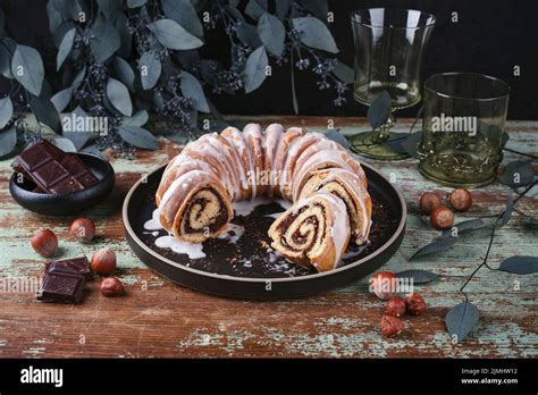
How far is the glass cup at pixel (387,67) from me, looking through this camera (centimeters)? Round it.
138 centimeters
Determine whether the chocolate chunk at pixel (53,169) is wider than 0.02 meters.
yes
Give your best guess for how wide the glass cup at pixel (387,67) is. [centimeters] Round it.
8 centimeters
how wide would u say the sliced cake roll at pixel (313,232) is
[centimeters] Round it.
8 centimeters
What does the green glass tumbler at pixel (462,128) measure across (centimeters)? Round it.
9 centimeters
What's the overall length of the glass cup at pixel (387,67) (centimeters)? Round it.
18 centimeters
